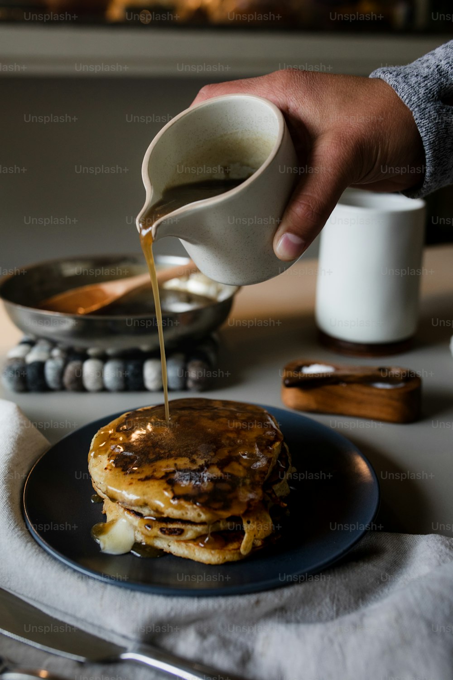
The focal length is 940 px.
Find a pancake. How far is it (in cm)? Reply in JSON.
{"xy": [191, 477], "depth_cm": 54.3}
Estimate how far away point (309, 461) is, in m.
0.62
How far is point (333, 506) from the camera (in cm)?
57.0
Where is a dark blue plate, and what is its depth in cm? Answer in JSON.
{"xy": [287, 561], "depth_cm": 52.5}
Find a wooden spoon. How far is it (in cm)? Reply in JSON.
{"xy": [108, 291], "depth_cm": 82.3}
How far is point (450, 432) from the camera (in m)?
0.68
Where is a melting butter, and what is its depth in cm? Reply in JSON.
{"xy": [114, 536], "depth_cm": 54.3}
